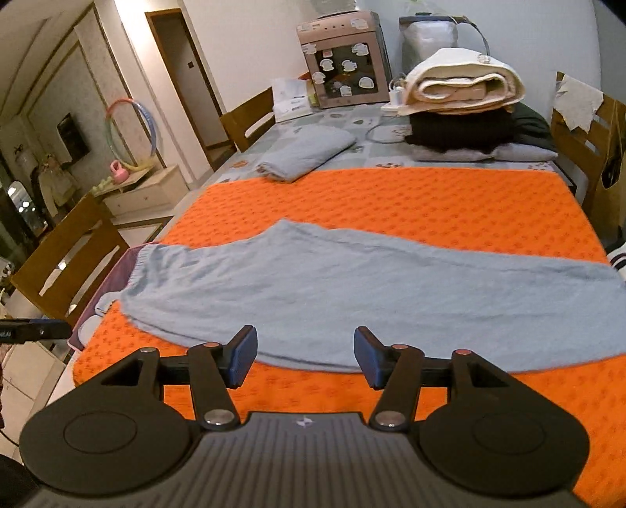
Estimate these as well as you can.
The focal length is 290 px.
[request] The spot at pixel (x=228, y=110) and the spot at pixel (x=538, y=242): which is further from the camera?
[reply] spot at pixel (x=228, y=110)
[request] What's the distance from my viewpoint to the spot at pixel (x=245, y=183) in mm? Digits only.
[reply] 647
[request] camera distance: the spot at pixel (x=128, y=148) less than the spot at pixel (x=532, y=179)?
[reply] nope
[request] Along the viewing direction, how far away is the spot at pixel (x=401, y=404) in mm? Digits only.
[reply] 62
[request] In this picture, how far from the camera is the spot at pixel (x=116, y=111) in mm? Digits only.
[reply] 2419
[request] distance from the spot at pixel (x=245, y=183) to the spot at pixel (x=401, y=404) in mm? Digits only.
[reply] 646
[request] Estimate the real-world distance between the spot at pixel (x=116, y=111) and the spot at pixel (x=538, y=242). In mm, please. Digits only.
[reply] 3633
[request] Can you measure the spot at pixel (x=532, y=179) to the spot at pixel (x=228, y=110) in mm? Digits only.
[reply] 1387
